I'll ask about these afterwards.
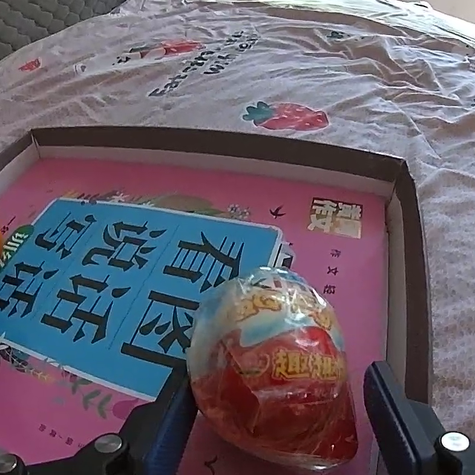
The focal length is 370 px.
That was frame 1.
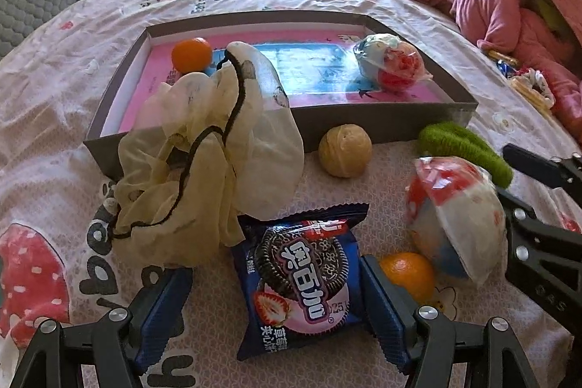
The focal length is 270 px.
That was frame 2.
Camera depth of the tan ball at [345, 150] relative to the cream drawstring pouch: farther.
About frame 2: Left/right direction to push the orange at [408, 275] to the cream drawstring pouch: left.
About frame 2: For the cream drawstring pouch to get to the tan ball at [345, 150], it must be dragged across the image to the right.
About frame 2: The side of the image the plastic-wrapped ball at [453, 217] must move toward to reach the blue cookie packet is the left.
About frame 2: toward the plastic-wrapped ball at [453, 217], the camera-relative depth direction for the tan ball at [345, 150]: closer
